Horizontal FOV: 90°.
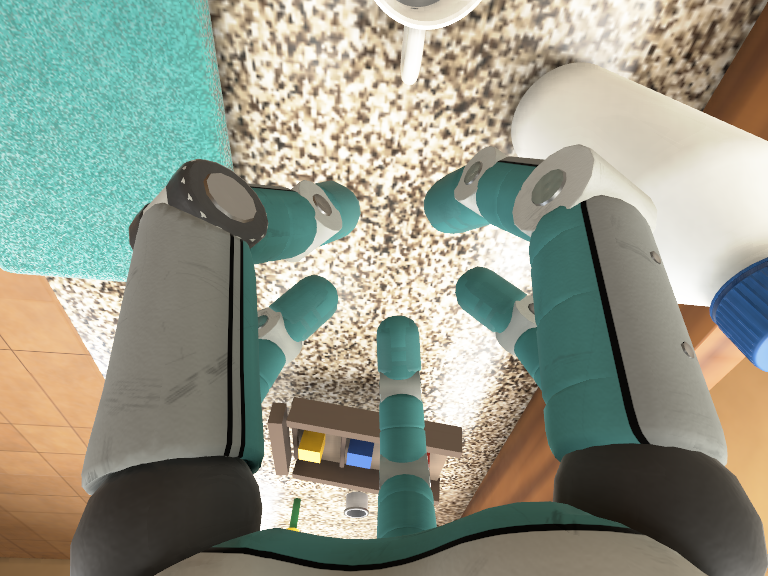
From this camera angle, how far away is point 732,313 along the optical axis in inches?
5.85

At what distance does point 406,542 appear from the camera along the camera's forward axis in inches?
1.71

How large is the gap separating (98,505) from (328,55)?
0.338 meters

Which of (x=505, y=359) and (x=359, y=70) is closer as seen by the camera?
(x=359, y=70)

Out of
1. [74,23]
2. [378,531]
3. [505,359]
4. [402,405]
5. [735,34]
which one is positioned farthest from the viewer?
[505,359]

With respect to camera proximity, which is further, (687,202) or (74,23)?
(74,23)

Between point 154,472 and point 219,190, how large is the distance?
0.149ft

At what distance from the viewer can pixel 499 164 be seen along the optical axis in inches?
3.58

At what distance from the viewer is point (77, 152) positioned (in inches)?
12.20

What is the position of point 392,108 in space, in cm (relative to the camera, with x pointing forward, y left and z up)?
(33.1, -0.7, 15.5)

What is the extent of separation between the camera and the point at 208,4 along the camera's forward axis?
0.908 feet

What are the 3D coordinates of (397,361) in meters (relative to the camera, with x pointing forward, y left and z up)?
(0.153, -0.005, -0.029)

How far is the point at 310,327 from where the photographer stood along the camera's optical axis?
0.140 m

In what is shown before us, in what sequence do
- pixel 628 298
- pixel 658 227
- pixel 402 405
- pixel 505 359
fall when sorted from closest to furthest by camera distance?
pixel 628 298, pixel 402 405, pixel 658 227, pixel 505 359

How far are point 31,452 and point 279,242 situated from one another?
11.576 feet

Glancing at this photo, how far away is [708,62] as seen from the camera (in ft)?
1.013

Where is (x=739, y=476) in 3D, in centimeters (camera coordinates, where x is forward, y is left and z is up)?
(167.7, -155.5, -82.5)

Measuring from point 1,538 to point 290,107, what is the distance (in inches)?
210.05

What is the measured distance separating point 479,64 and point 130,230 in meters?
0.319

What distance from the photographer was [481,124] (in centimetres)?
33.9

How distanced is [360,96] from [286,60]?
0.064 m

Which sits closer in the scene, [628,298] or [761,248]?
[628,298]

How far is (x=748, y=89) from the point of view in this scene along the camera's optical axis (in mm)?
292
